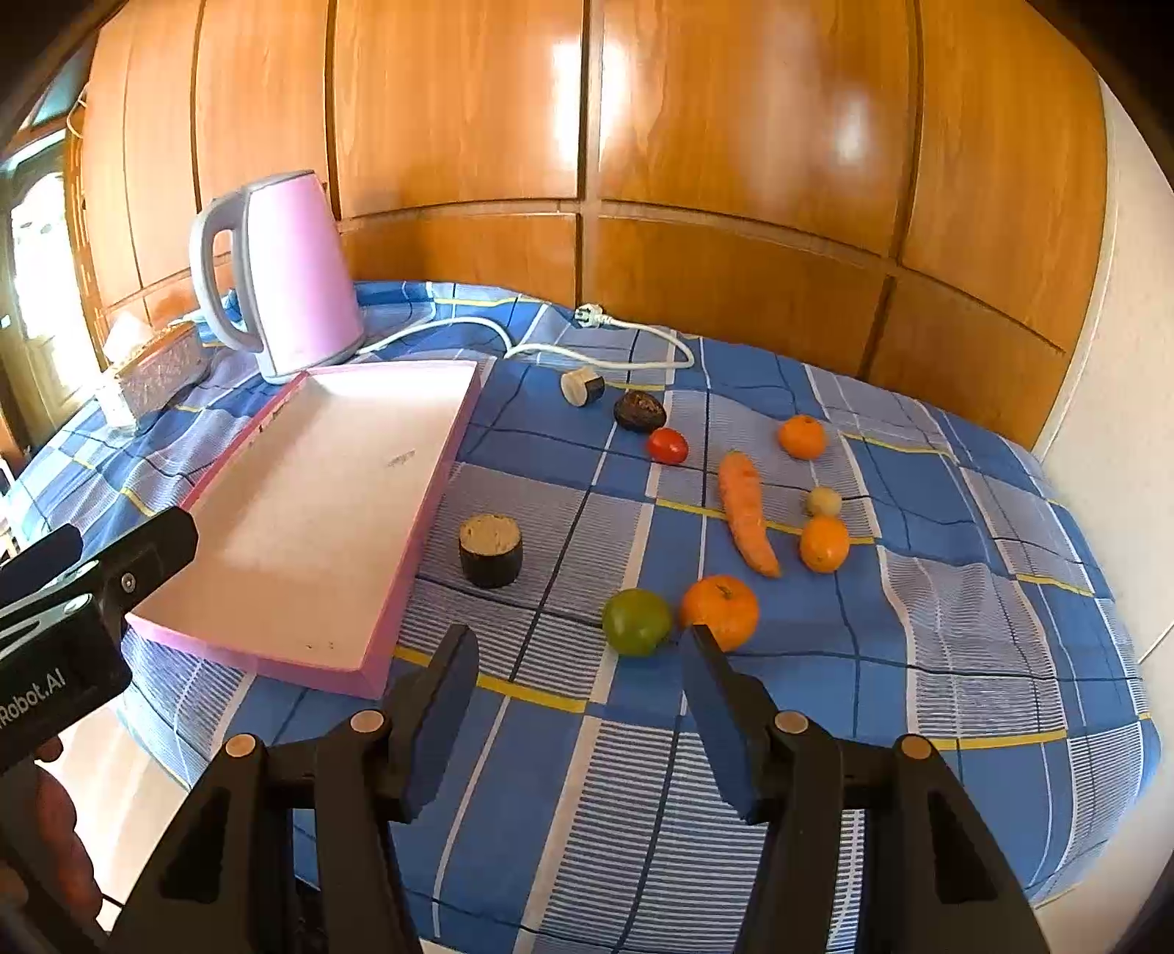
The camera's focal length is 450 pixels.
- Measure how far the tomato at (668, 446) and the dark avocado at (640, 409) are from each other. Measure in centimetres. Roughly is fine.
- roughly 5 centimetres
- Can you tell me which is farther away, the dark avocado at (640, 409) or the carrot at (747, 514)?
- the dark avocado
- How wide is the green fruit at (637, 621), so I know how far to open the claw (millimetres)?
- roughly 34 millimetres
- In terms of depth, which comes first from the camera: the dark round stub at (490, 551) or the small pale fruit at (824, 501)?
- the dark round stub
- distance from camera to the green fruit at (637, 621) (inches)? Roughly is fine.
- roughly 8 inches
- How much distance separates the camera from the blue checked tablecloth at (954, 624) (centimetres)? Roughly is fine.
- roughly 21 centimetres
